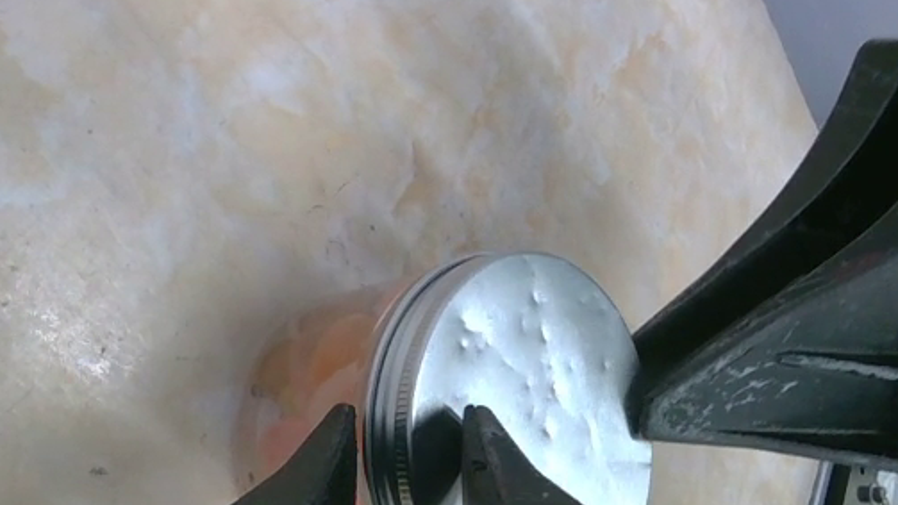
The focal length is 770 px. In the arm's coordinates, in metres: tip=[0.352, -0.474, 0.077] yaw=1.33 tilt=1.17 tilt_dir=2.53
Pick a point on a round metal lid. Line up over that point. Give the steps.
Round metal lid: pixel (504, 339)
Spot straight below the gripper: (409, 426)
Gap right in the image ≈ 0.021 m
Gap up in the image ≈ 0.019 m
Image right, in the arm's axes = (cos(yaw), sin(yaw)) = (cos(1.33), sin(1.33)) = (0.238, 0.971)
Image up, in the arm's axes = (-sin(yaw), cos(yaw)) = (-0.971, 0.238)
Move = gap right × image right + gap up × image up = 0.021 × (0.238, 0.971) + 0.019 × (-0.971, 0.238) = (-0.013, 0.025) m
New position = tip + move = (0.352, -0.474) + (-0.013, 0.025) = (0.339, -0.449) m
Length of the move = √((-0.013)² + 0.025²) = 0.028 m
Already lined up (within 0.02 m)? 0.028 ≥ 0.02, so no
